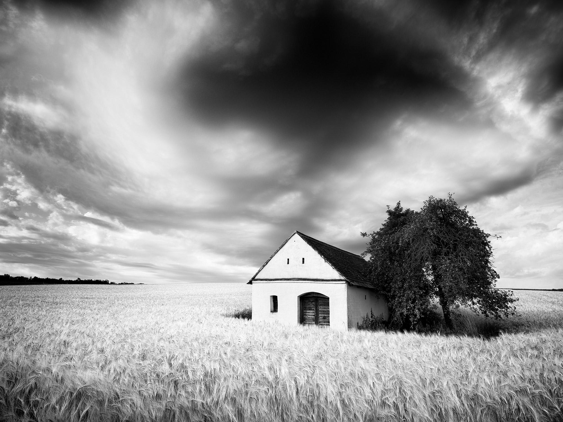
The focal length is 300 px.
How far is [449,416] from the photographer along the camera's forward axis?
16.4 feet

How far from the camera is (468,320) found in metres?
20.3

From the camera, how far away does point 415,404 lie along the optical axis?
5234 millimetres

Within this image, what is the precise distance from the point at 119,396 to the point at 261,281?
16301mm

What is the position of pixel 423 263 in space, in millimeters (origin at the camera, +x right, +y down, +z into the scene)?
(8670, 3188, 18016)

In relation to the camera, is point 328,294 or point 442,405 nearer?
point 442,405

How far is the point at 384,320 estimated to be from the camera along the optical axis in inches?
901

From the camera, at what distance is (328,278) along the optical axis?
19.2 meters

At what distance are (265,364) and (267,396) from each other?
178cm

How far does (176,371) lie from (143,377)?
30.4 inches

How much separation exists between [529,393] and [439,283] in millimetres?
12359

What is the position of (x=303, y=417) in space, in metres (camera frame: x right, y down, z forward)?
(0.36, 3.34, 4.76)

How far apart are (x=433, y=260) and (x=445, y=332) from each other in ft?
13.9

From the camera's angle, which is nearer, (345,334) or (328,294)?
(345,334)

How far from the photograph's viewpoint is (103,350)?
9.30 metres

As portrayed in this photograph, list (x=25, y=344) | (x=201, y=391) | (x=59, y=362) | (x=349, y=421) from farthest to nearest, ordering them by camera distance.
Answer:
(x=25, y=344), (x=59, y=362), (x=201, y=391), (x=349, y=421)

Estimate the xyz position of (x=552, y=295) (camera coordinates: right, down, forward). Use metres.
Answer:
(45.54, 14.23, 49.66)

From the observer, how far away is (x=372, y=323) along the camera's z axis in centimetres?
2027

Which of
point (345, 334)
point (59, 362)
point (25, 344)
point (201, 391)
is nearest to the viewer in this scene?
point (201, 391)

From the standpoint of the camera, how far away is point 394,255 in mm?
20438

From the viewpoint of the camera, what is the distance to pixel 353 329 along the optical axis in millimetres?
17000

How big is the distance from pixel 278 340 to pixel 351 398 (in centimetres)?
674

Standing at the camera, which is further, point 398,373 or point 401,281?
point 401,281
